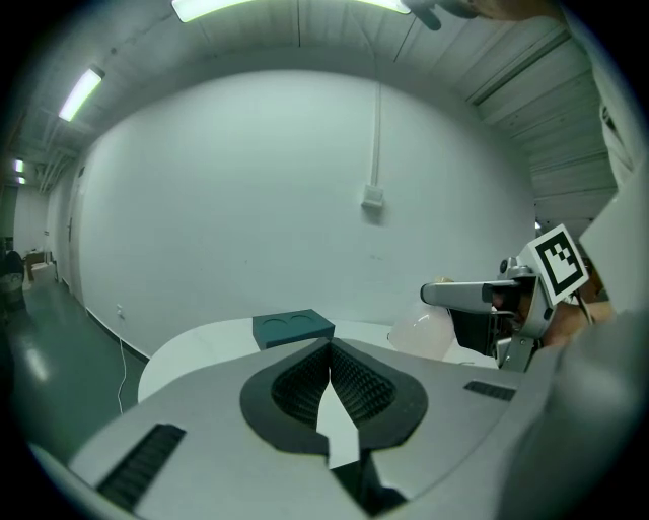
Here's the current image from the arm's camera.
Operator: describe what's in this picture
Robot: A fisheye view over a gripper with dark textured jaws, facing a white table with a dark teal box on it, another device with a square marker on the right, and a plain white wall behind.
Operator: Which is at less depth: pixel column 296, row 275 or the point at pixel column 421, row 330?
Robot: point at pixel column 421, row 330
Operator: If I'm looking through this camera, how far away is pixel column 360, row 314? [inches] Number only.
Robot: 28.0
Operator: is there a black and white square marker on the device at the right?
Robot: Yes, there's a black and white square marker on it.
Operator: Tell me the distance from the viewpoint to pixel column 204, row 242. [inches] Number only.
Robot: 24.6
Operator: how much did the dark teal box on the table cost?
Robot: Can't tell from the photo.
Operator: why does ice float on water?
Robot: Ice is less dense than liquid water because water expands as it freezes.
